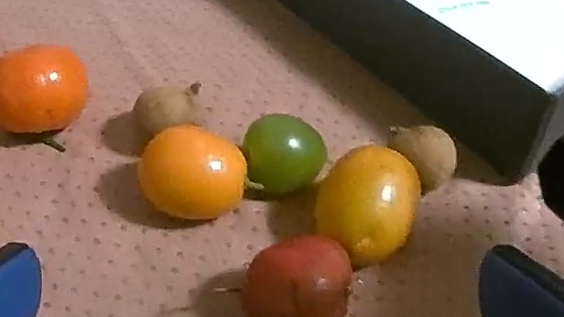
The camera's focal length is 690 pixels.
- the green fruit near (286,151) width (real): 2.6 centimetres
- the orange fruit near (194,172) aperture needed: 3.4 centimetres
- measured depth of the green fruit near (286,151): 22.3 centimetres
